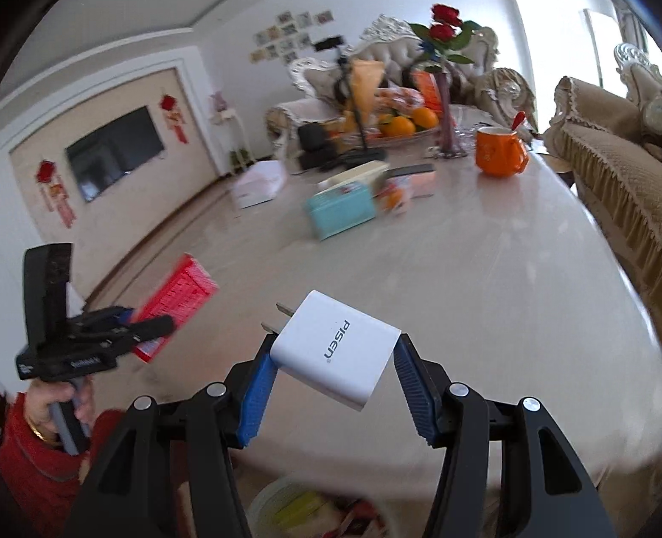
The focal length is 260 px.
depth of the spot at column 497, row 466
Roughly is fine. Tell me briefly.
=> Depth: 10 cm.
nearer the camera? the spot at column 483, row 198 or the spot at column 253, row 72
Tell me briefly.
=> Going with the spot at column 483, row 198.
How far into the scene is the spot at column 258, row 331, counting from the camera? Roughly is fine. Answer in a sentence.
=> Its depth is about 26 cm.
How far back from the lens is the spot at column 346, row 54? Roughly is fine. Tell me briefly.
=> Depth: 164 cm.
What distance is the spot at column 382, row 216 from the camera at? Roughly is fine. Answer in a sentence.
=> That's 37 cm.
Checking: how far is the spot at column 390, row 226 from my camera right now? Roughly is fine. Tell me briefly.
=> Somewhere near 34 cm.
